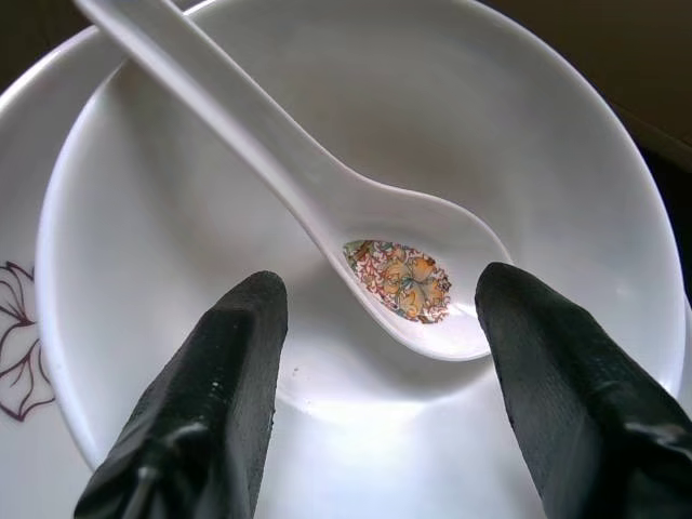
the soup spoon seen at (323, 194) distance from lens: 0.126 m
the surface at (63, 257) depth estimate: 0.085 m
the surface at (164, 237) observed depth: 0.115 m
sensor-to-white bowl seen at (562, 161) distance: 0.135 m
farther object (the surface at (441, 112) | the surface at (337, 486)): the surface at (441, 112)
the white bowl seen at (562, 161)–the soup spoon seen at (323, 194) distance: 0.074 m
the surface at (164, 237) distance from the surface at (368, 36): 0.078 m
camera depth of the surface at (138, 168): 0.105 m
